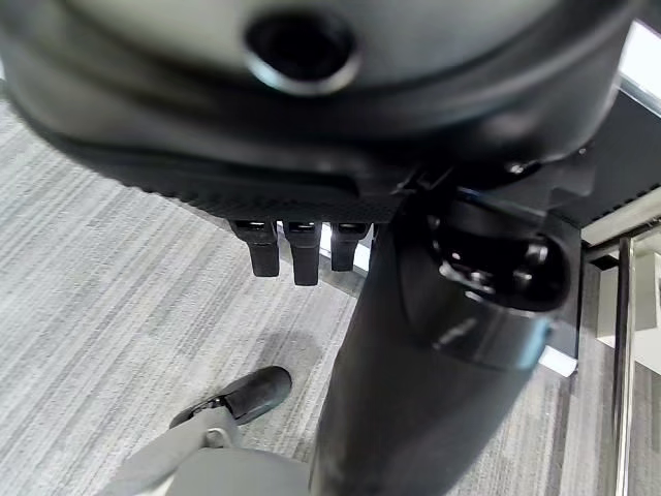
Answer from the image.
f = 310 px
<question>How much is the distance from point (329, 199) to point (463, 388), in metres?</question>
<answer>A straight line from point (329, 199) to point (463, 388) would be 0.050 m long.</answer>
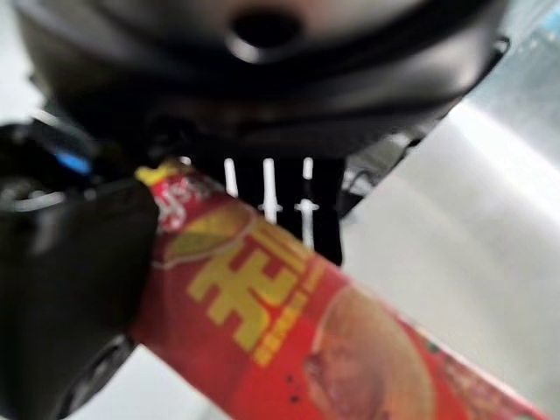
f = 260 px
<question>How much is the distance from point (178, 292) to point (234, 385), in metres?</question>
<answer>A straight line from point (178, 292) to point (234, 385) would be 0.029 m long.</answer>
